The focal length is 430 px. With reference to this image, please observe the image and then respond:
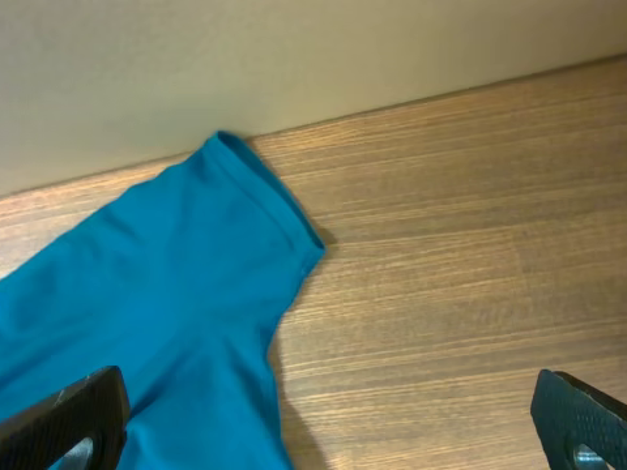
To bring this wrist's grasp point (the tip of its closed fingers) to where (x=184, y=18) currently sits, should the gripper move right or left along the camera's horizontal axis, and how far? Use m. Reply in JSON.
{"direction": "left", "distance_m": 0.080}

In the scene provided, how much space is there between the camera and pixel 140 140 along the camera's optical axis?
1.238ft

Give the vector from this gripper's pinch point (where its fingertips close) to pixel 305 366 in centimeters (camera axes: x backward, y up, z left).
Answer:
(-25.8, -7.4, 1.2)

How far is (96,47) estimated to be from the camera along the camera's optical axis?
0.259 metres

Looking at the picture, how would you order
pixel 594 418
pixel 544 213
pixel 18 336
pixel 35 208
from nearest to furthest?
pixel 594 418
pixel 544 213
pixel 18 336
pixel 35 208

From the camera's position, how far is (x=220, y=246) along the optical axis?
389mm

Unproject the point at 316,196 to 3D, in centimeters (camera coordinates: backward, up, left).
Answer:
(-38.8, 3.5, -0.4)

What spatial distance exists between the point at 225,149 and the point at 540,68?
11.78 inches

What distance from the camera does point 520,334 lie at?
1.090ft

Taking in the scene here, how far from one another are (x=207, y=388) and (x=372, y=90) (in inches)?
11.36

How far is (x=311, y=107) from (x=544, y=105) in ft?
0.705

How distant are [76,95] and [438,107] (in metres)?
0.296

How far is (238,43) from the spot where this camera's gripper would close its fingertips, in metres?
0.247

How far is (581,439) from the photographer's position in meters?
0.075

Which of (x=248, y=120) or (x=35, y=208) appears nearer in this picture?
(x=248, y=120)

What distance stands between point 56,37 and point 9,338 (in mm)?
284

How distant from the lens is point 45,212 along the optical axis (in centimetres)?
42.7

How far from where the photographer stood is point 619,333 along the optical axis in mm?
321

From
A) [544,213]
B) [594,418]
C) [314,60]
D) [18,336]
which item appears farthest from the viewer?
[18,336]

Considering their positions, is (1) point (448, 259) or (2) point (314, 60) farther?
(1) point (448, 259)

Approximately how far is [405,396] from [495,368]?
0.075m

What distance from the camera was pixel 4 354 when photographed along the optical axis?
15.45 inches

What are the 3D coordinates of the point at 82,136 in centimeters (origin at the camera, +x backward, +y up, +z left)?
(-35.4, 8.0, 18.7)

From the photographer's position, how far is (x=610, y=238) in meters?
0.339

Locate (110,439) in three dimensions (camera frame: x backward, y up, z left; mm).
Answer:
(-90, -42, 42)

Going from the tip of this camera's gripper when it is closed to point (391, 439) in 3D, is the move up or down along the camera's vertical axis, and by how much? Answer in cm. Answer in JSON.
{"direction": "down", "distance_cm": 12.6}

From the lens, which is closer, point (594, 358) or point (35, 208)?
point (594, 358)
